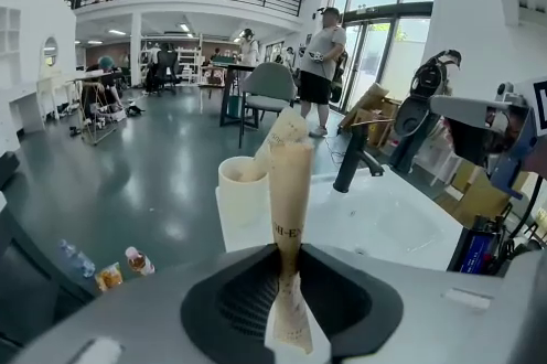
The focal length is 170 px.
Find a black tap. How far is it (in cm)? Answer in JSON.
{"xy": [356, 152], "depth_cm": 36.3}
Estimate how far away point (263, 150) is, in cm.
25.9
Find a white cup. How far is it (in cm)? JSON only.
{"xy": [243, 200], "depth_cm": 25.0}
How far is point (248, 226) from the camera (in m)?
0.28
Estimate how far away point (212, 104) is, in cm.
289.4
